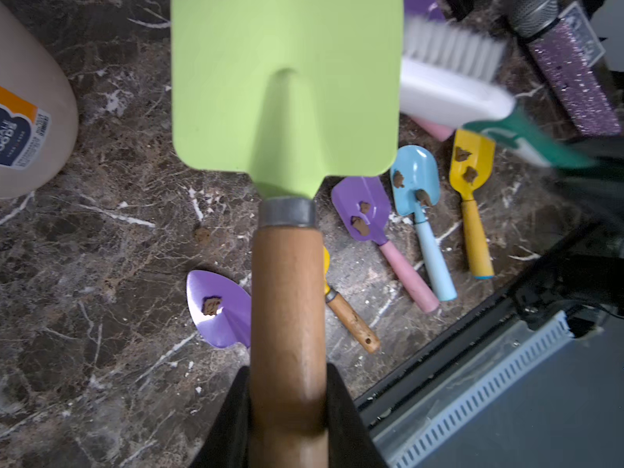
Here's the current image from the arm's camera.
The segment joining the lime-green hand trowel located at (286, 81) and the surface at (180, 114) has a length of 0.03 m.
The lime-green hand trowel located at (286, 81) sits 0.08 m from the camera.
Between the surface at (335, 75) and the surface at (12, 34), the greater distance from the camera belongs to the surface at (12, 34).
The range offset of the surface at (238, 331) beyond the surface at (180, 114) is 0.25 m.
Comparing the surface at (98, 113) with the surface at (520, 427), the nearer to the camera is the surface at (98, 113).
A straight line from the surface at (520, 427) to the surface at (12, 34) would be 0.72 m long.
From the look of it, the surface at (253, 209) is 0.33 m from the camera.
The segment joining the surface at (238, 331) and the surface at (253, 209) has a length of 0.15 m.
